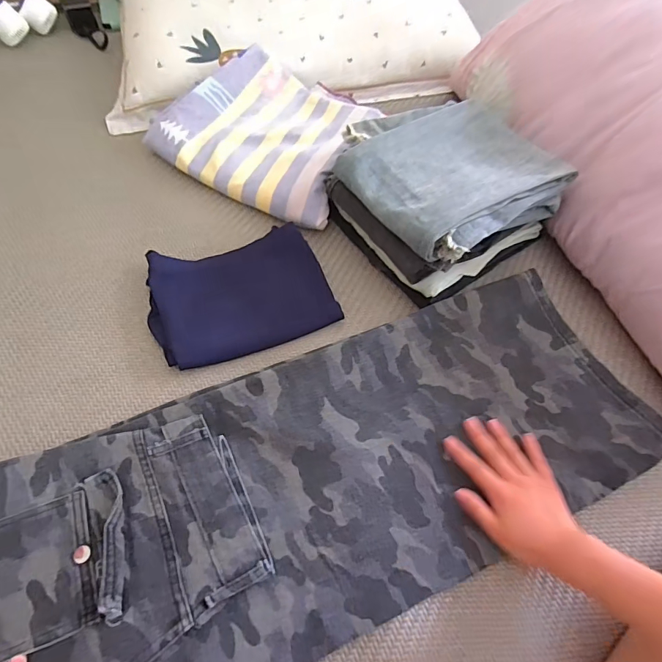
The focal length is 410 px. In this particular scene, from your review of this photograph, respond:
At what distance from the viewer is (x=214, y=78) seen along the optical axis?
0.701m

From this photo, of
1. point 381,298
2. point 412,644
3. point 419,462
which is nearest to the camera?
point 412,644

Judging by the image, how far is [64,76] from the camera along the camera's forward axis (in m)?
0.803

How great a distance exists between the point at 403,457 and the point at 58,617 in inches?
14.30

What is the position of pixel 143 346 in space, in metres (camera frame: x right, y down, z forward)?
(-0.246, 0.020, 0.536)

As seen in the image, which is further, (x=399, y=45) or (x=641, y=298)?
(x=399, y=45)

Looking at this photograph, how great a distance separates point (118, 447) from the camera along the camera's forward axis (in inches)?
17.50

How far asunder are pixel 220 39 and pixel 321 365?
660 millimetres

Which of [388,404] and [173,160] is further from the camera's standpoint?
[173,160]

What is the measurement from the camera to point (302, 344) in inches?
21.92

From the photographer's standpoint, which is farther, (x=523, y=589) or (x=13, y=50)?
(x=13, y=50)

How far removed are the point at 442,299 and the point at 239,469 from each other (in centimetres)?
34.1

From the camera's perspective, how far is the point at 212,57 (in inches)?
29.25

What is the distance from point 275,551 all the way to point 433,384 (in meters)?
0.269

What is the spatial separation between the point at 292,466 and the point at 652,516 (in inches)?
16.20

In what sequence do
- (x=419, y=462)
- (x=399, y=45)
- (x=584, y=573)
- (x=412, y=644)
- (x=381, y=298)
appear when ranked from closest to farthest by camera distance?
1. (x=584, y=573)
2. (x=412, y=644)
3. (x=419, y=462)
4. (x=381, y=298)
5. (x=399, y=45)

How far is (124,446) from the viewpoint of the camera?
0.445m

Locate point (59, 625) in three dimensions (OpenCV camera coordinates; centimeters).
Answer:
(-23.8, 25.8, 35.9)

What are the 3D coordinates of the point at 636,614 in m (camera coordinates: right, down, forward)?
(0.242, 0.224, 0.324)

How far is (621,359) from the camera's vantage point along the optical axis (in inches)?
21.96

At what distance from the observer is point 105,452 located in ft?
1.456

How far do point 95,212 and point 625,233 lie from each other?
2.497 feet

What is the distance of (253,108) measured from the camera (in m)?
0.702
